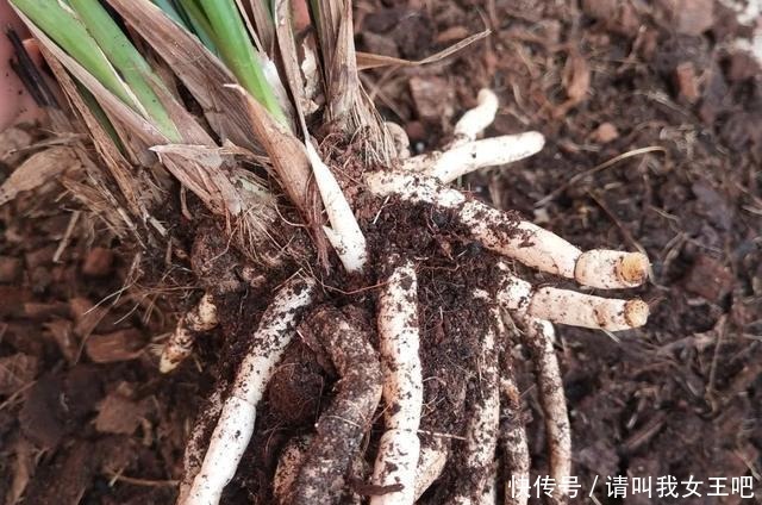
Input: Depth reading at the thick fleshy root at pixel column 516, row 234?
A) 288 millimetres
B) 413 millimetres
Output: A
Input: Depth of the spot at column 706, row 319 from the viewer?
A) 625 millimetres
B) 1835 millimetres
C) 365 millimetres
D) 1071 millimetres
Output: C
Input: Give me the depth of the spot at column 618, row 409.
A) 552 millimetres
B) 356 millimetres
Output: B
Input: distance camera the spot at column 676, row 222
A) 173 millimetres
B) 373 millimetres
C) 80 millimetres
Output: B
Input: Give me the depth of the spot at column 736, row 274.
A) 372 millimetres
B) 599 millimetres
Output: A
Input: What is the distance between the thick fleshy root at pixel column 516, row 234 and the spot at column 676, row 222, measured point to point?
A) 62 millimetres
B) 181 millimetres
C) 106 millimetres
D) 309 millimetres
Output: C
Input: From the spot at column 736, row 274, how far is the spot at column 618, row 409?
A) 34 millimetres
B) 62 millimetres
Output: B
